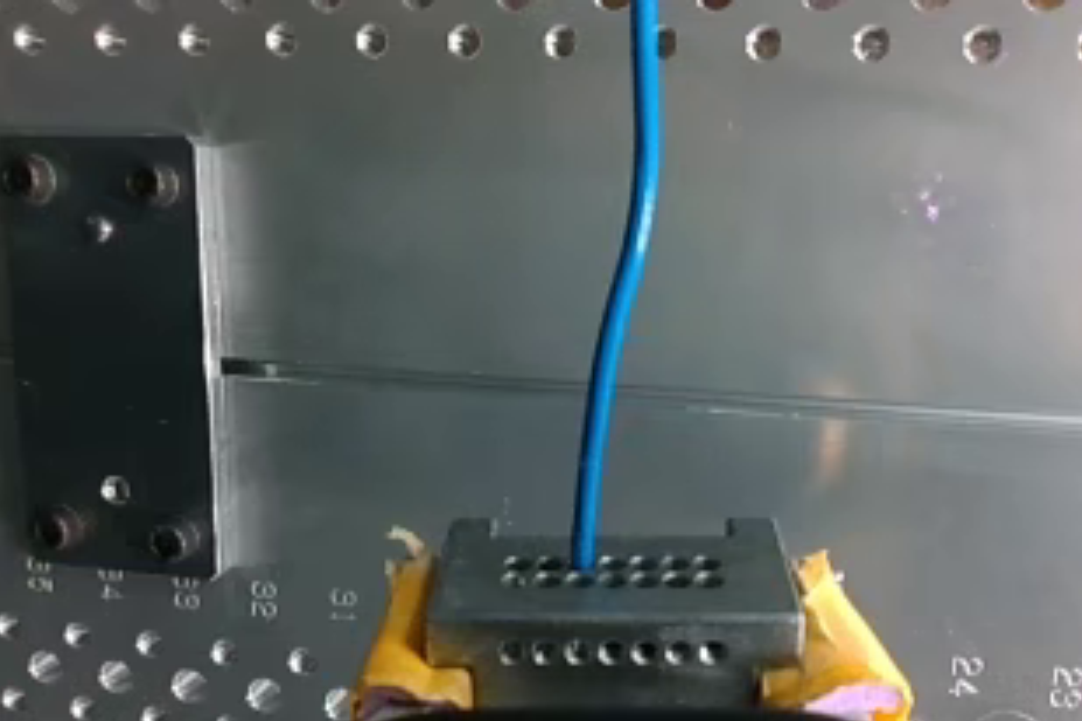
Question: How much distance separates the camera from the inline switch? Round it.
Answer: This photo doesn't show any inline switch.

Question: At which pixel can you see a black plate, and how far away, in centimetres?
Answer: (110, 351), 24 centimetres

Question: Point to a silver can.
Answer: I can't answer that: there isn't a silver can in the photo.

